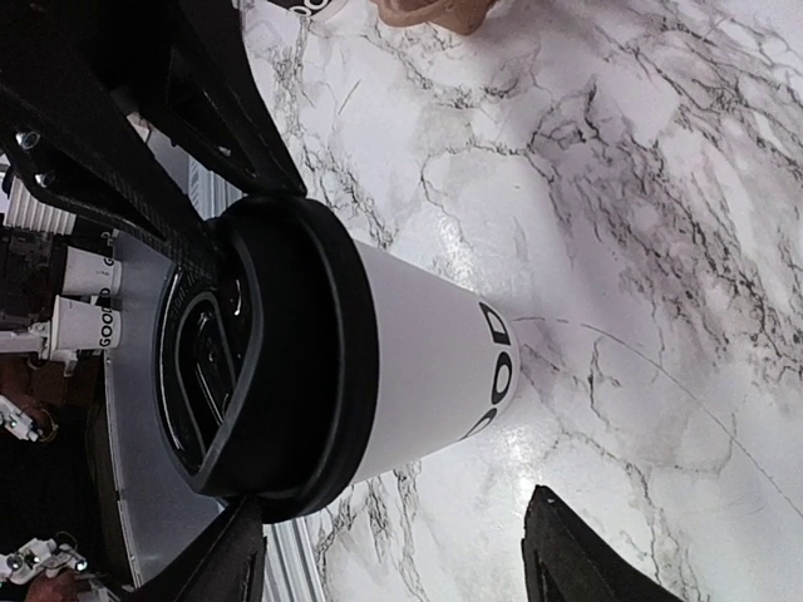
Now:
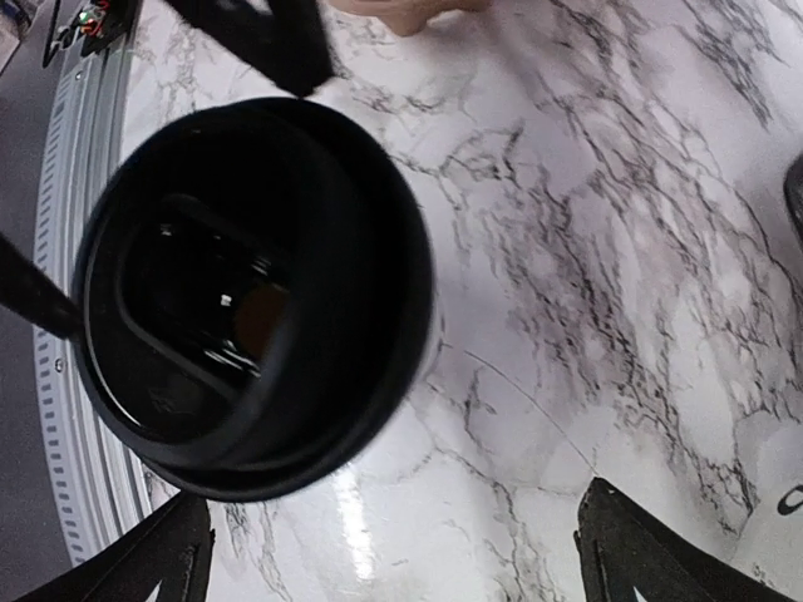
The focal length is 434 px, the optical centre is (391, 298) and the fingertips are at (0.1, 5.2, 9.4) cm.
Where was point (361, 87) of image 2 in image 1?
[442, 91]
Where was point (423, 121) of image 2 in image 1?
[502, 106]
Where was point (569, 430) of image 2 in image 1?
[702, 396]
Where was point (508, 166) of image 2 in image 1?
[591, 126]
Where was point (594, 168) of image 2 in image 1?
[676, 104]
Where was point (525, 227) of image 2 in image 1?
[620, 183]
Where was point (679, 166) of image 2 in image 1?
[764, 75]
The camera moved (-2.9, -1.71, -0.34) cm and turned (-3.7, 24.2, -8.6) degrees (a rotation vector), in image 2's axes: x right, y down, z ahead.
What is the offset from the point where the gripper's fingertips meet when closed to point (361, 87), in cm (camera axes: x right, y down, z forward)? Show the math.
In image 1: (442, 91)
Lens distortion: too large to triangulate
Depth by eye ≈ 21.1 cm
Right of the camera ≈ -1.6 cm
Down from the camera ≈ -11.2 cm
Offset = (right, down, depth) − fingertips = (-1.6, -11.2, 21.1) − (0.1, 5.2, 9.4) = (-1.7, -16.4, 11.7) cm
Would closing now pinch that exact spot? no
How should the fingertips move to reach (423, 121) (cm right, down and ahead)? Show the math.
In image 1: (502, 106)
Lens distortion: too large to triangulate
Depth by eye ≈ 19.8 cm
Right of the camera ≈ 1.6 cm
Down from the camera ≈ -8.6 cm
Offset = (right, down, depth) − fingertips = (1.6, -8.6, 19.8) − (0.1, 5.2, 9.4) = (1.5, -13.8, 10.4) cm
Would closing now pinch that exact spot? no
